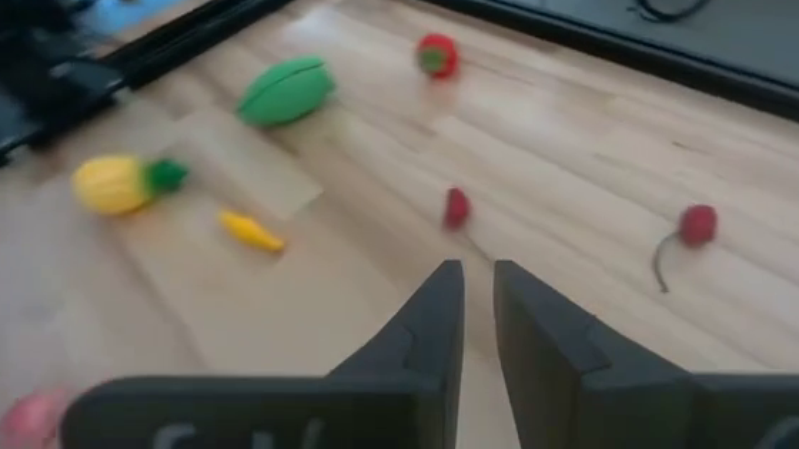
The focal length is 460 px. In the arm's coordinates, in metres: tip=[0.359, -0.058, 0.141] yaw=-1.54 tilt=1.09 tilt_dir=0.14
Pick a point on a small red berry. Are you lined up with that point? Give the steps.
Small red berry: at (458, 200)
Spot straight below the gripper: (531, 442)
Gap right in the image: about -0.030 m
Gap up in the image: about 0.146 m
Image right, in the arm's axes = (cos(yaw), sin(yaw)) = (cos(-1.54), sin(-1.54)) = (0.031, -1.000)
Image up, in the arm's axes = (-sin(yaw), cos(yaw)) = (1.000, 0.031)
Move = gap right * image right + gap up * image up = -0.030 * (0.031, -1.000) + 0.146 * (1.000, 0.031) = (0.145, 0.035) m
Target = tip + move = (0.359, -0.058) + (0.145, 0.035) = (0.504, -0.023) m
Length of the move = sqrt(0.145^2 + 0.035^2) = 0.149 m
Lined up (within 0.02 m)? 0.149 >= 0.02, so no
